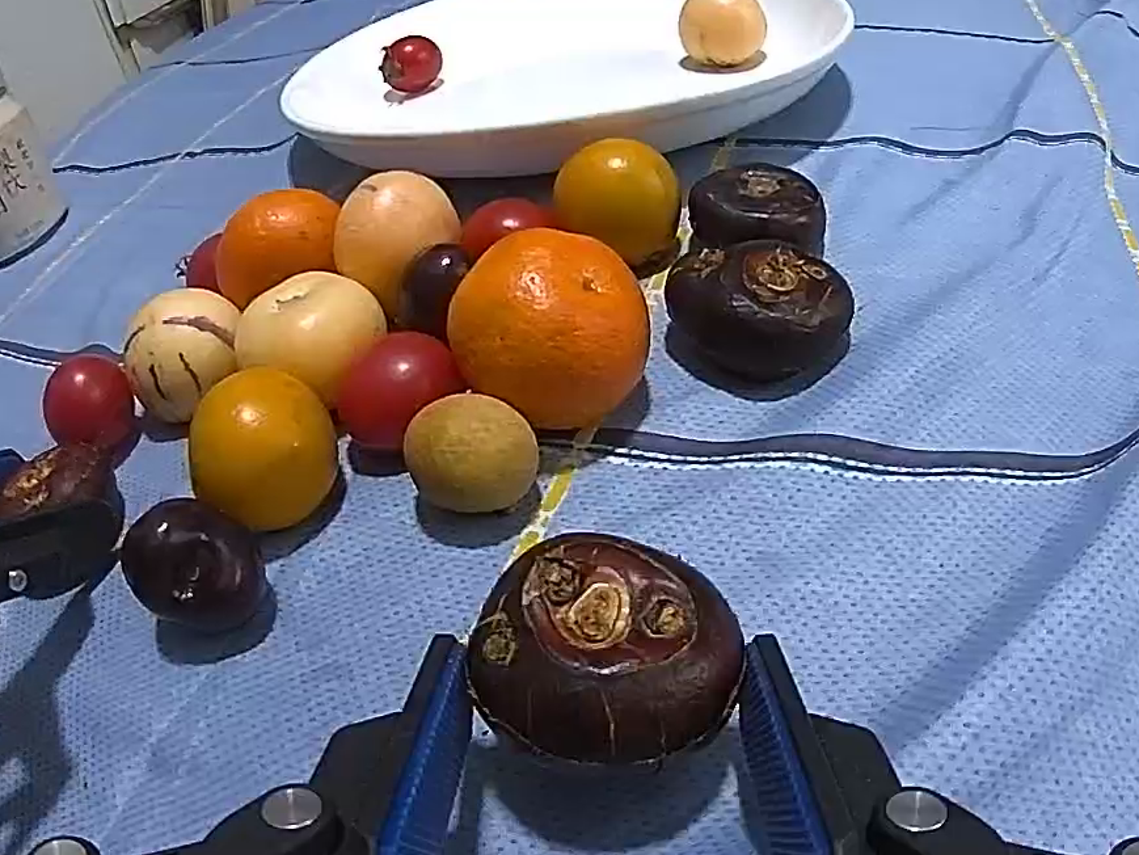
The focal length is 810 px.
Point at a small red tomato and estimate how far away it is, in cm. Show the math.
Position in the image: (403, 373)
Opposite edges: (348, 430), (443, 345)
Size in the image = √((443 − 348)² + (430 − 345)²) = 127 px
Real size ≈ 3.0 cm
Distance from the camera = focal length × real size ÷ size in the image = 810 × 3.0 ÷ 127 = 19.1 cm
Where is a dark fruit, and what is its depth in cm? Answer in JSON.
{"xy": [606, 651], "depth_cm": 10.9}
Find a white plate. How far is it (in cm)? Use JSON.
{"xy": [562, 59], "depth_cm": 37.3}
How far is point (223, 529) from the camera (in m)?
0.156
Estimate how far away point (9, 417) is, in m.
0.243
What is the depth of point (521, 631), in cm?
11.2
